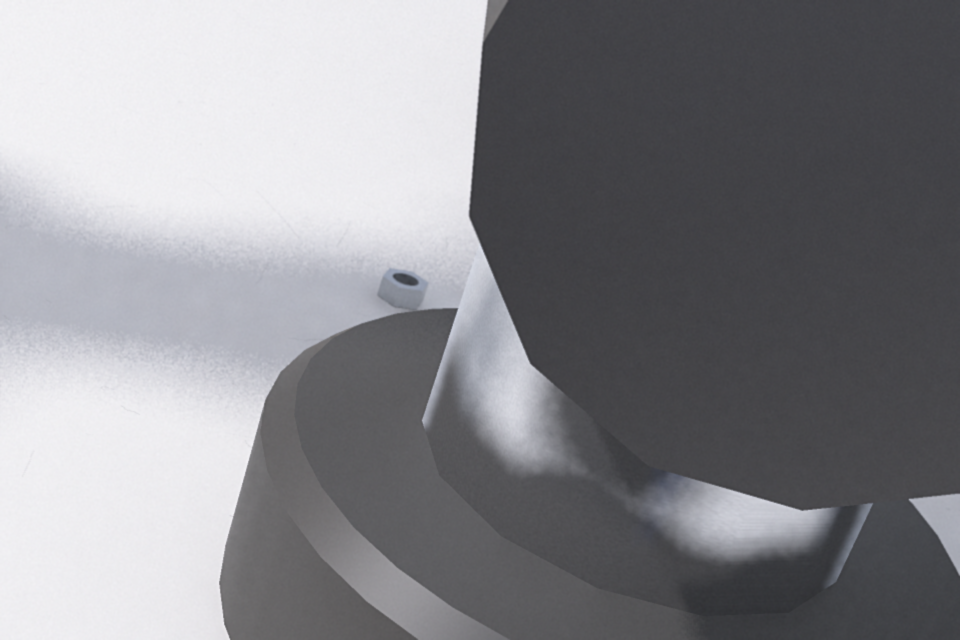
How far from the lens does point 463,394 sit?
0.723ft

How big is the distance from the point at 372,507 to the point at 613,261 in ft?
0.184

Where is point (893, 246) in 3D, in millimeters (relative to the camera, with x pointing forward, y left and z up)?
(174, -45, 8)

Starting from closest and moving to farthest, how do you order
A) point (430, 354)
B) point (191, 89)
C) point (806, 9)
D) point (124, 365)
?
point (806, 9) → point (430, 354) → point (124, 365) → point (191, 89)

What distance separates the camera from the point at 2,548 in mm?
238

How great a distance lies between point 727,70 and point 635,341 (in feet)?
0.107

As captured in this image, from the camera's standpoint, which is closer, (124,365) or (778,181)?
(778,181)

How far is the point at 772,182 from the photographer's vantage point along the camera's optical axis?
17.2 centimetres

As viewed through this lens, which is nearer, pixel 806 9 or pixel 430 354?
pixel 806 9

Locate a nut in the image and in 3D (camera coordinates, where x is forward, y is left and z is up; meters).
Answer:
(402, 289), at (0.352, 0.017, 0.007)

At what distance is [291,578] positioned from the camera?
212mm

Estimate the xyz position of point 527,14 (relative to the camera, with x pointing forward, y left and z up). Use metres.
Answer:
(0.165, -0.005, 0.032)

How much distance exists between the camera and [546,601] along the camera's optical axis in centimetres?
20.4

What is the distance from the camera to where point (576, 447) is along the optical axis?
0.677ft

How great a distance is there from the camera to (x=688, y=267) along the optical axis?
176mm

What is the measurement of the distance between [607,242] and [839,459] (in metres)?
0.039

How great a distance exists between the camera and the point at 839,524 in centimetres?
21.7

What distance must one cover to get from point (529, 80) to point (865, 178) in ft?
0.124
